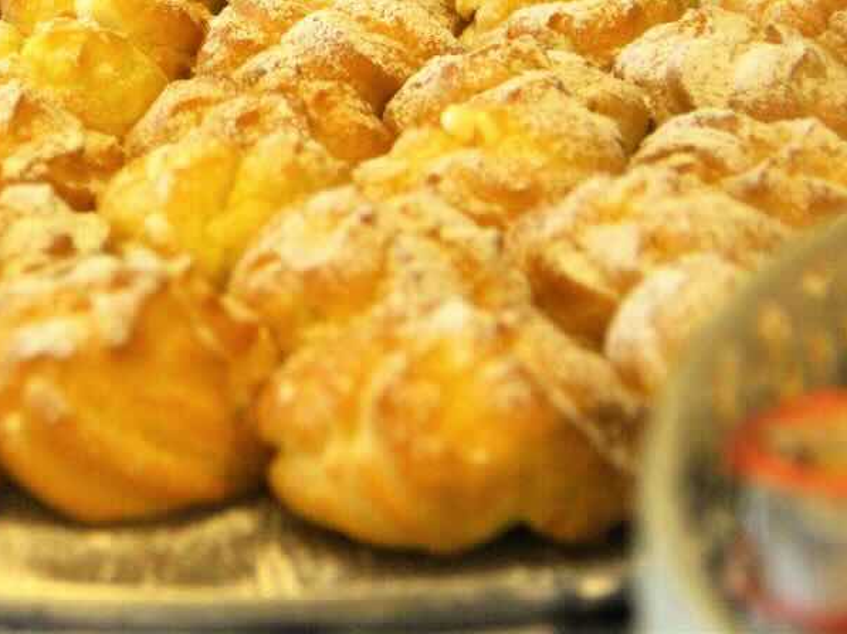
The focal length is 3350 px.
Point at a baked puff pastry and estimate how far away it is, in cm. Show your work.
Position in the image: (450, 429)
Edge pixels: (260, 421), (634, 438)
Size in the image = sqrt((634 - 260)^2 + (438 - 421)^2) = 374 px
Physical size: about 6.2 cm
Distance from the camera = focal length * physical size / size in the image = 3350 * 6.2 / 374 = 55.5 cm
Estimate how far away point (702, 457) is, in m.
0.489
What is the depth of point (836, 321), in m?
0.514
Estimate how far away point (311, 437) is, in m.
0.560
